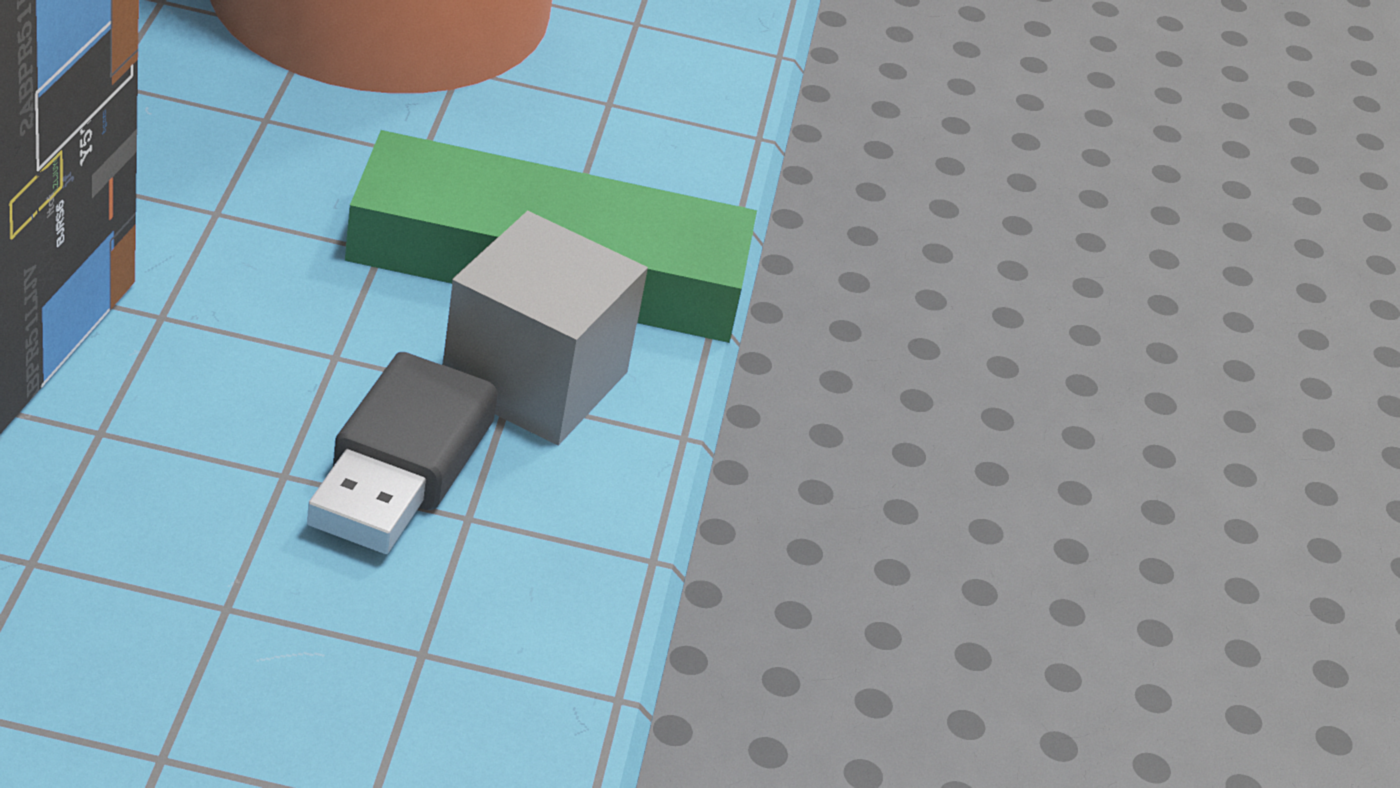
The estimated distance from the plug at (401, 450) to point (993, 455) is 1.3 meters.
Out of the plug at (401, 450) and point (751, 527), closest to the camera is the plug at (401, 450).
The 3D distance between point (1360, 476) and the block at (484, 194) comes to 1.4 meters.
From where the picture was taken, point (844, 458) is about 1.6 meters away.
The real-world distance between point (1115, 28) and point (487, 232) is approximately 1.8 meters.
